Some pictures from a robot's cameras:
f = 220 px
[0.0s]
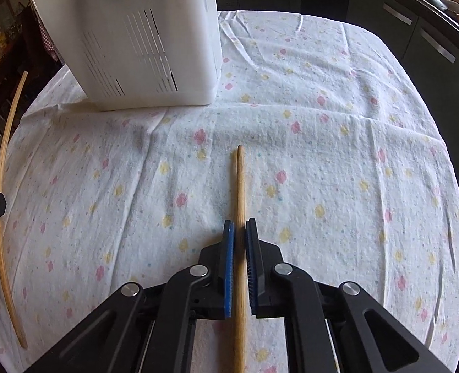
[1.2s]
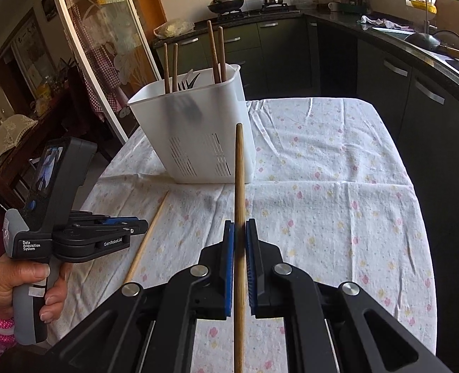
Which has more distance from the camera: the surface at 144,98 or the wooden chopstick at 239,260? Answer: surface at 144,98
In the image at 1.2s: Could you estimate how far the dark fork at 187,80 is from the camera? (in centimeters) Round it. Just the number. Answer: 27
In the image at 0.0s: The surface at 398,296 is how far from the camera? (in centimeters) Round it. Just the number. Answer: 10
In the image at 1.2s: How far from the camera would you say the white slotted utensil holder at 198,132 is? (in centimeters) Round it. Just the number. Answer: 26
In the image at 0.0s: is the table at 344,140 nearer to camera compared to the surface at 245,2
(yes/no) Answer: Yes
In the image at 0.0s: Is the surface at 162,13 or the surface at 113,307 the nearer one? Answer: surface at 113,307
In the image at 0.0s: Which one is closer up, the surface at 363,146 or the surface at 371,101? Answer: surface at 363,146
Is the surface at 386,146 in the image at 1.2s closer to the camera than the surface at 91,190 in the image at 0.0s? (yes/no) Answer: No
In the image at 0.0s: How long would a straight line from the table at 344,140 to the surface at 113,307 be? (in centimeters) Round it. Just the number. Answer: 18
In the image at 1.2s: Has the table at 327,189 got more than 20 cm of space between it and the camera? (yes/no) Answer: Yes
